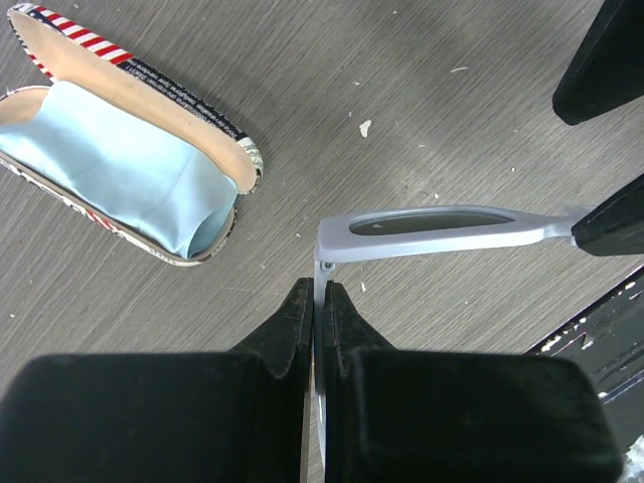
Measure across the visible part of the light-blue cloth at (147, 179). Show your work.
Physical span ≈ 13.6 cm
Edge pixels: (36, 115), (222, 223)
Span in the image = sqrt((222 - 36)^2 + (223 - 115)^2) = 215 px
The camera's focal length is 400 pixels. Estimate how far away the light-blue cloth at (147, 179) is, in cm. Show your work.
Depth = focal length * physical span / span in the image = 400 * 13.6 / 215 = 25.3 cm
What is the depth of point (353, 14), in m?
0.23
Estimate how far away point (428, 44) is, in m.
0.23
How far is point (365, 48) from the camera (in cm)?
23.6
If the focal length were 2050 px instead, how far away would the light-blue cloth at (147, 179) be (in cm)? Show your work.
Depth = focal length * physical span / span in the image = 2050 * 13.6 / 215 = 129.7 cm
